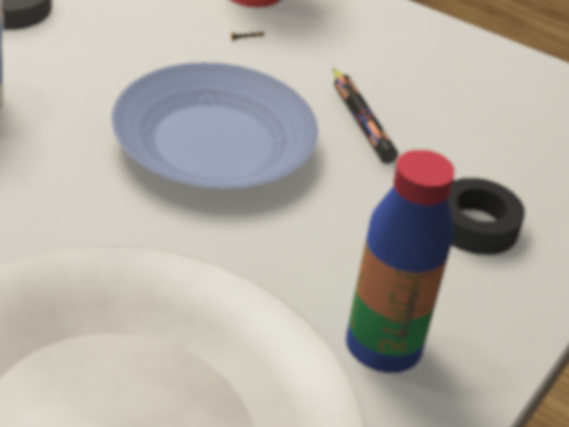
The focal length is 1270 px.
Seen from the camera, the marker at pixel (366, 117) lies at a depth of 35.8 inches.
In camera coordinates, the surface at (113, 314) has a depth of 29.3 inches.
The surface at (113, 314) lies at a distance from the marker at pixel (366, 117) of about 10.3 inches.
The Euclidean distance from the surface at (154, 121) to the surface at (484, 147) measures 9.2 inches.
Relative to the camera, the surface at (208, 279) sits at a depth of 29.9 inches.
Between the surface at (208, 279) and the surface at (280, 101), the distance is 7.7 inches.
